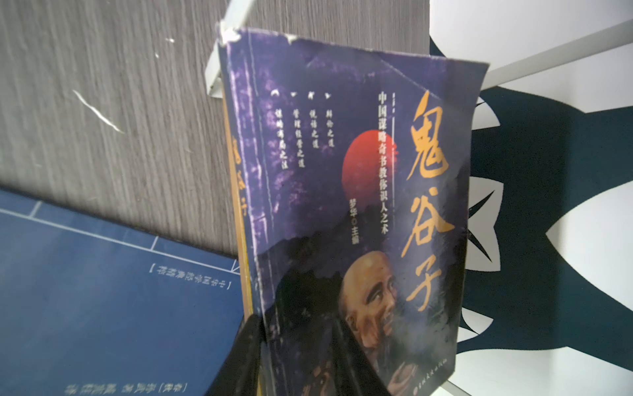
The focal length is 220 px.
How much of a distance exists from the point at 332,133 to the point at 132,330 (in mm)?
142

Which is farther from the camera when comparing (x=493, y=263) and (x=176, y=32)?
(x=493, y=263)

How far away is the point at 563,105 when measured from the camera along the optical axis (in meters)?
0.225

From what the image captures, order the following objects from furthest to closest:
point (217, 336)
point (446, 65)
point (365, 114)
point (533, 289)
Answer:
point (533, 289), point (217, 336), point (446, 65), point (365, 114)

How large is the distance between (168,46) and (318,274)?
14.9cm

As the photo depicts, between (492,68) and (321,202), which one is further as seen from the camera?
(492,68)

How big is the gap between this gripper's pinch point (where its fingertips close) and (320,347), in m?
0.012

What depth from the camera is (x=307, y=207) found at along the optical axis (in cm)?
8.8

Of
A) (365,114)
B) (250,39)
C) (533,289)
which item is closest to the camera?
(250,39)

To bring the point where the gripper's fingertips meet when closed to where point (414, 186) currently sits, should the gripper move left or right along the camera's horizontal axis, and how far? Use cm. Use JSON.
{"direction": "right", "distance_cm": 5.9}

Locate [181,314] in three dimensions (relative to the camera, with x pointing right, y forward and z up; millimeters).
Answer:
(-74, 133, -64)

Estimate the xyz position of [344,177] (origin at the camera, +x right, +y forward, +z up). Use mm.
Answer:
(17, 96, 9)

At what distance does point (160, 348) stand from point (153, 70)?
150 mm

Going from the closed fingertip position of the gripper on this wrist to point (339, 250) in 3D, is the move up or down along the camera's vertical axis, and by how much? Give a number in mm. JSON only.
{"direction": "up", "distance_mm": 30}

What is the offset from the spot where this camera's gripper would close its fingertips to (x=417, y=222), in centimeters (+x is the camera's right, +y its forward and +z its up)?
(6.2, 2.9, 3.9)

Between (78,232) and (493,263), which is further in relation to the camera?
(493,263)

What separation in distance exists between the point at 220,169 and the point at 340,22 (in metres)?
0.168

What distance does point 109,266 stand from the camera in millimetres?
115

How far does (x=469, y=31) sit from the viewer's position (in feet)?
0.900

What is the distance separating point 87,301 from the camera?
110 mm

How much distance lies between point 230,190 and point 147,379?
0.366 ft

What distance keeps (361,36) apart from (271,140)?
0.204 m

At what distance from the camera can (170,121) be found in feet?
0.439

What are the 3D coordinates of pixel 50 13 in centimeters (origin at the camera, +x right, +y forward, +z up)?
(-12.1, 10.6, 8.3)

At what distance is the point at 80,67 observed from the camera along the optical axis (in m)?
0.112

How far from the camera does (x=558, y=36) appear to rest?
0.731 feet

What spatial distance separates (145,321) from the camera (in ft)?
0.406
